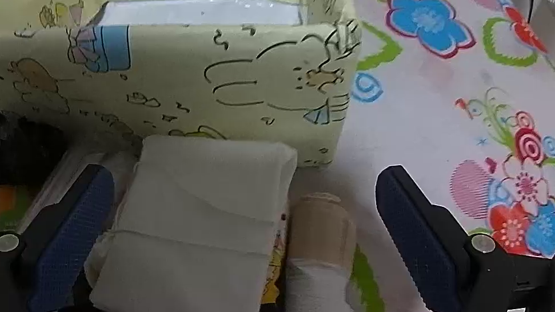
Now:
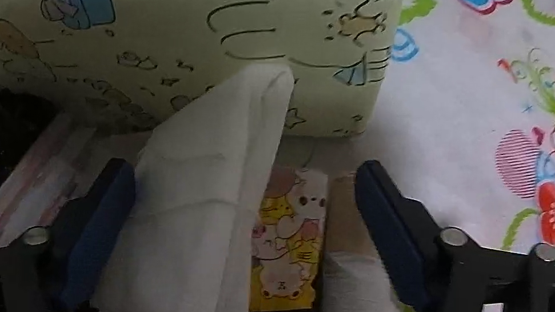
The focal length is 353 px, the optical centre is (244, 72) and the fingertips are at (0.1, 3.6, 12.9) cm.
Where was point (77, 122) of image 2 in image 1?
[90, 150]
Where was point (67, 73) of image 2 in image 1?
[81, 106]
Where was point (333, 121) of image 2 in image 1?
[304, 153]
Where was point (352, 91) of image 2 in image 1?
[318, 129]
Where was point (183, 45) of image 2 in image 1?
[183, 91]
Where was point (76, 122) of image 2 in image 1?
[90, 150]
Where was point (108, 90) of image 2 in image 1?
[115, 123]
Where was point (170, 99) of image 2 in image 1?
[167, 132]
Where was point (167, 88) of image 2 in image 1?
[166, 123]
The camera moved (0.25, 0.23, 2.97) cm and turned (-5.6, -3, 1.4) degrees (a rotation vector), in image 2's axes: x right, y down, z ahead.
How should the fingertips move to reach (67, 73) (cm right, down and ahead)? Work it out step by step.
In image 1: (81, 106)
Lens distortion: significant, but it mostly cancels in the depth
Without the rotation = (81, 106) rotated by (5.6, 3, -1.4) degrees = (104, 75)
Disparity in x = 104 - 67 = 37 px
Pixels from centre = 104 - 244 = -140 px
Depth = (focal length * move right - pixels from centre * move ahead) / disparity = (353 * 0.25 - (-140) * 2.97) / 37 = (88.25 - (-415.8)) / 37 = 504.05 / 37 = 13.6 cm
Right of the camera: about -7.5 cm
Down from the camera: about 0.0 cm
Offset = (right, down, depth) - fingertips = (-7.5, 0.0, 13.6) - (0.1, 3.6, 12.9) = (-7.6, -3.6, 0.7) cm
Between the fingers? no
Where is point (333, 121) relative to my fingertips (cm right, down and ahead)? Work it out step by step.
In image 1: (304, 153)
Lens distortion: small
Without the rotation = (304, 153) rotated by (5.6, 3, -1.4) degrees = (324, 116)
Disparity in x = 324 - 333 = -9 px, too small to triangulate
Estimated depth: about 14.1 cm
Right of the camera: about 3.7 cm
Down from the camera: about 2.0 cm
Offset = (right, down, depth) - fingertips = (3.7, 2.0, 14.1) - (0.1, 3.6, 12.9) = (3.6, -1.6, 1.2) cm
Between the fingers? no
